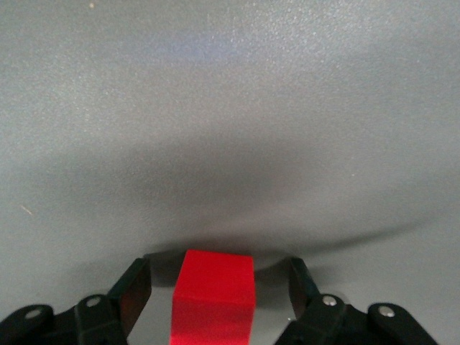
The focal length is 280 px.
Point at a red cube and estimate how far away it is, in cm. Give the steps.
Location: (214, 292)
Edge pixels: (173, 296), (255, 301)
Size in pixels = √((255 - 173)² + (301 - 296)²) = 82 px
Physical size ≈ 3.4 cm
Distance from the camera = focal length × physical size / size in pixels = 280 × 3.4 / 82 = 11.6 cm
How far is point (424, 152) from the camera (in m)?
0.128
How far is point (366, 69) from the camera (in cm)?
11.9
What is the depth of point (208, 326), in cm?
11.8
